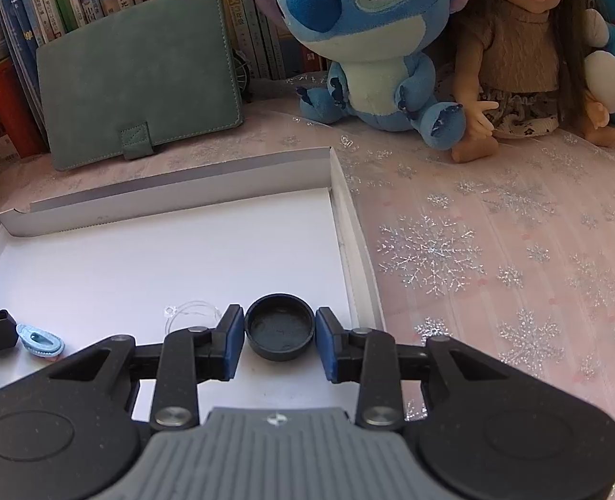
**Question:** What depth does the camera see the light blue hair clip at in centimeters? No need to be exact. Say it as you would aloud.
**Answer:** Seventeen centimetres.

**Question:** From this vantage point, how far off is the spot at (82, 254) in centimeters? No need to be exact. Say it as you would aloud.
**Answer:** Twenty-three centimetres.

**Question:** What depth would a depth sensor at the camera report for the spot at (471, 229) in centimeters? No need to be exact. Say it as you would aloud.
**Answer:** Twenty-one centimetres.

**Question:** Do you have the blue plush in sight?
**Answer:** Yes.

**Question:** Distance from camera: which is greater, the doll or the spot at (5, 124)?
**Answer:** The spot at (5, 124).

